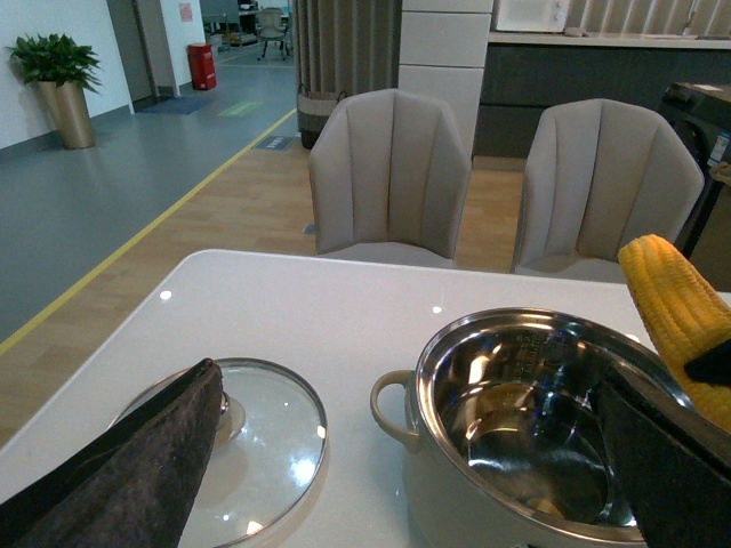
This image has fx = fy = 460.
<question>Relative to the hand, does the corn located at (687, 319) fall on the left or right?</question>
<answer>Right.</answer>
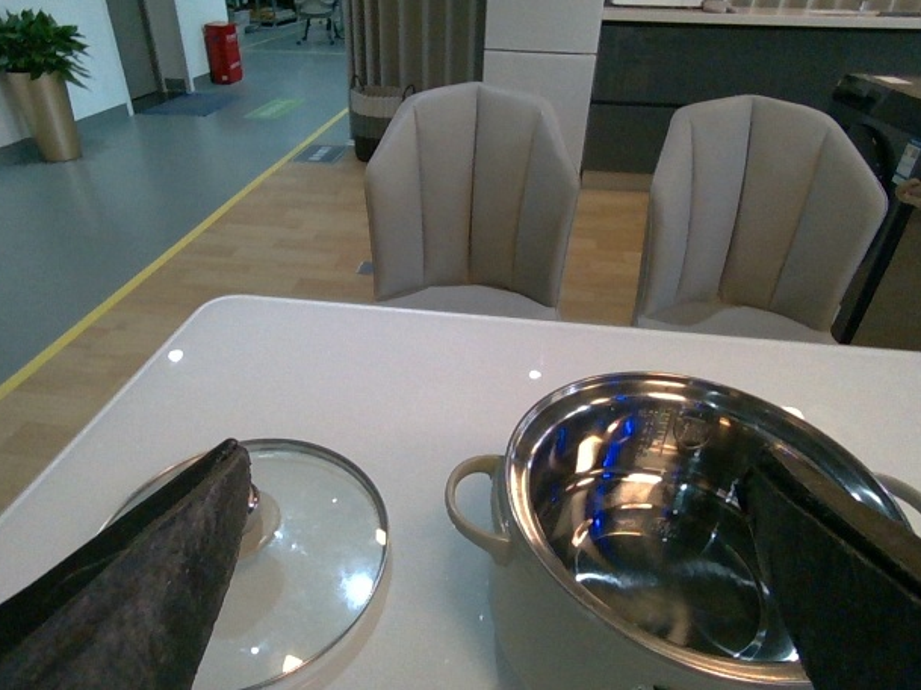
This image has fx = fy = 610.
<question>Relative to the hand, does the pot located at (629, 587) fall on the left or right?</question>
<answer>Right.</answer>
